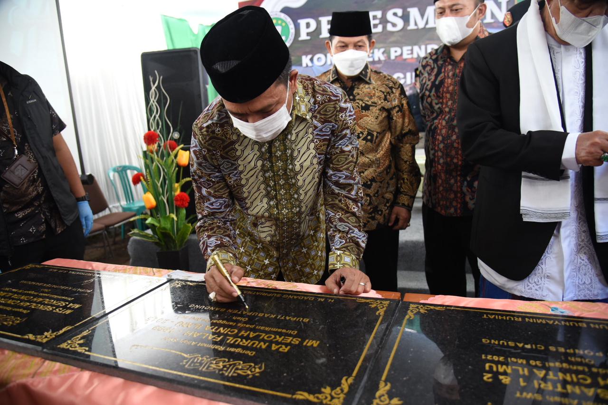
Question: Does the white face mask at <266, 124> fall at a range of less than 2 m from the camera?
Answer: yes

Question: Give me the depth of the black granite plaque at <236, 343>. (Unit: metres) Roughly is fine. Digits only.
Answer: 1.2

Question: Which of these two is further from the camera: the black peci cap at <243, 54>, the artificial flower arrangement at <163, 181>?
Answer: artificial flower arrangement

Question: Check which of the surface at <389, 117> and the gold pen at <228, 278> is farther from the camera.
Answer: surface at <389, 117>

Question: I'd like to know the distance between the white face mask at <266, 124> and the black granite plaque at <236, 343>. (Unit: metres) Roughly is fine. Digits only.
Answer: 0.5

Question: If I'm looking through this camera, how far away is the surface at <296, 173>? (Unit: metres) Roughly is fine. Digits only.
Answer: 1.6

Question: What's the length of the vector from the surface at <296, 173> to the gold pen at <228, 278>? (Unit: metres) Roughly is fine. Digits only.
Answer: 0.3

